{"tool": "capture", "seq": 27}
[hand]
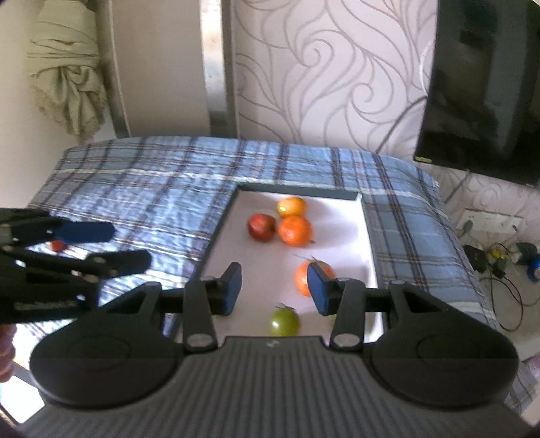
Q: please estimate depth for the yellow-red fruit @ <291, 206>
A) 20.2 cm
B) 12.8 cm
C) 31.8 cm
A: C)
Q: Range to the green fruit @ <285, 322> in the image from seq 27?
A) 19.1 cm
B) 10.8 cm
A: A)
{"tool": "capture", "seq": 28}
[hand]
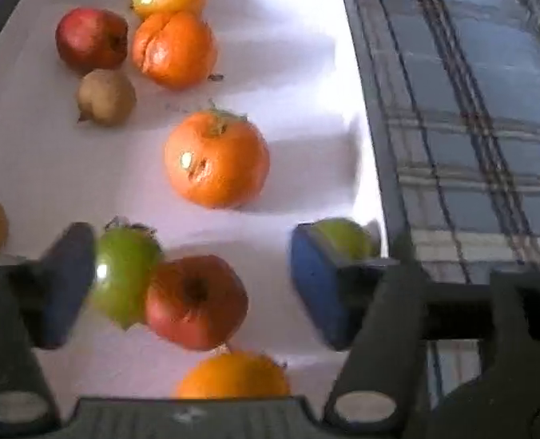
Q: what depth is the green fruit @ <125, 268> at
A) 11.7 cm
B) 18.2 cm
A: B)
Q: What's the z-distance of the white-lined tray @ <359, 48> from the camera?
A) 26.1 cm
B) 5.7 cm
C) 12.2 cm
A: A)
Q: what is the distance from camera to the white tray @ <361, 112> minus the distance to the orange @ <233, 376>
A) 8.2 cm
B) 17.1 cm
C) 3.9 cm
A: A)
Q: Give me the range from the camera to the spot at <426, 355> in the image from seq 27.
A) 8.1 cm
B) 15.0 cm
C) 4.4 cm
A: C)
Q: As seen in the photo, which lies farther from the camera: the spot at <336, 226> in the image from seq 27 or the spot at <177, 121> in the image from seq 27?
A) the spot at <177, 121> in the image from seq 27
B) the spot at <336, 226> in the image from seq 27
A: A)
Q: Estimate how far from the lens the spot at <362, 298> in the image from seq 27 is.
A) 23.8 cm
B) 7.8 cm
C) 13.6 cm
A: B)
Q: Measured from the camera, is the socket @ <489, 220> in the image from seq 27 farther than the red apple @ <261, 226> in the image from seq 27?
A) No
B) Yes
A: B)
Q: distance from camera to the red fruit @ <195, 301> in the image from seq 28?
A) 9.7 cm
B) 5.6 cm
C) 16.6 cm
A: C)
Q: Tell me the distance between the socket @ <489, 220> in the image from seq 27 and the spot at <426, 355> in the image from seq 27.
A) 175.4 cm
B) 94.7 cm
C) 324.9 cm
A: B)
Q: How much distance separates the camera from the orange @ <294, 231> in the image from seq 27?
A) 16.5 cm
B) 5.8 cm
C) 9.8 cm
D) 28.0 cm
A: D)
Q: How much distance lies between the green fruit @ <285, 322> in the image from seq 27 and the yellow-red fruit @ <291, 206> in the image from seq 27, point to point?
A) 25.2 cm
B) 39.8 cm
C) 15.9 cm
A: C)
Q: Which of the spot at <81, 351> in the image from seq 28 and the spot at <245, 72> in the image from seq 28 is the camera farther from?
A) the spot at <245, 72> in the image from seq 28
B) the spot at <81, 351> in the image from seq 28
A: A)
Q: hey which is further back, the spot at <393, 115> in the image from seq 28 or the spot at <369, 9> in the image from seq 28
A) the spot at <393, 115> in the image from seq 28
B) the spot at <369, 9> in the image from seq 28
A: B)
